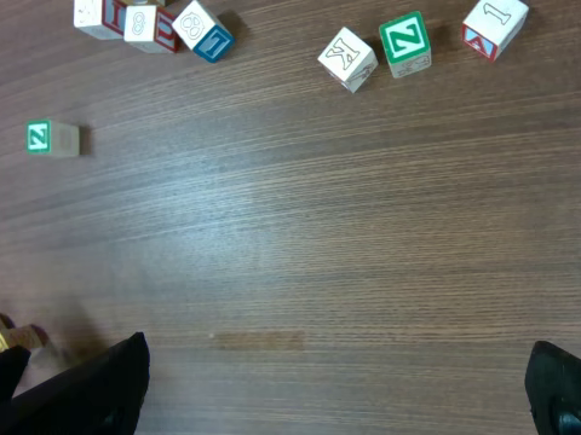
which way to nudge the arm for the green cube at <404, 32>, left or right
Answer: Right for the green cube at <404, 32>.
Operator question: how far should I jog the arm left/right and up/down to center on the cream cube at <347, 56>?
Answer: Move the gripper 0.6 cm to the right and 5.9 cm up.
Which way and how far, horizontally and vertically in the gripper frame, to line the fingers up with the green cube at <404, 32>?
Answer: To center the green cube at <404, 32> on the tool axis, the gripper moves 4.5 cm to the right and 7.5 cm up.
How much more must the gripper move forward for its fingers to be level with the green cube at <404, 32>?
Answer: Roughly 22.7 cm.
